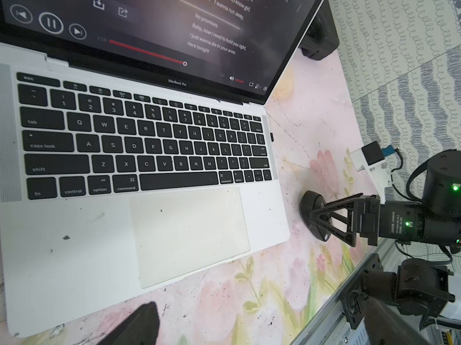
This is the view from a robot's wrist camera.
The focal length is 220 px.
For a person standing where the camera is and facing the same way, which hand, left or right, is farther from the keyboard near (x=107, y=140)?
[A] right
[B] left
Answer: A
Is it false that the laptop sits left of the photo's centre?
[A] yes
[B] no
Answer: B
